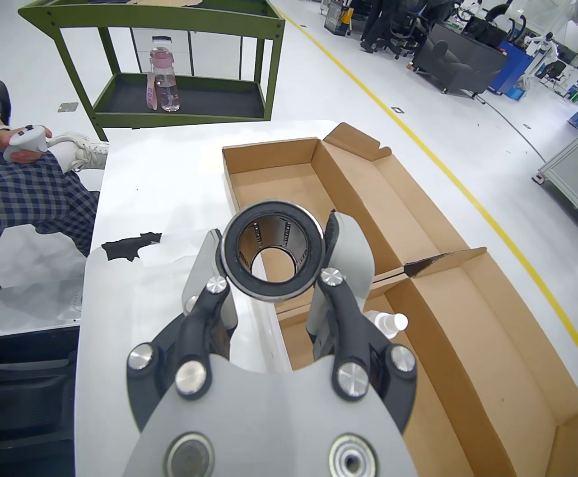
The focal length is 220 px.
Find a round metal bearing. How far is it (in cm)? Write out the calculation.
Pixel: (270, 291)
Edge pixels: (247, 295), (298, 205)
Size in the image = √((298 - 247)² + (295 - 205)²) = 103 px
Real size ≈ 5.1 cm
Distance from the camera = focal length · real size / size in the image = 220 · 5.1 / 103 = 10.9 cm
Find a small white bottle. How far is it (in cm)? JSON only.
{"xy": [392, 321], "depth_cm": 20.3}
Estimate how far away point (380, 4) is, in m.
3.052
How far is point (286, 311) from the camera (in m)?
0.267
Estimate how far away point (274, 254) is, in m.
0.376
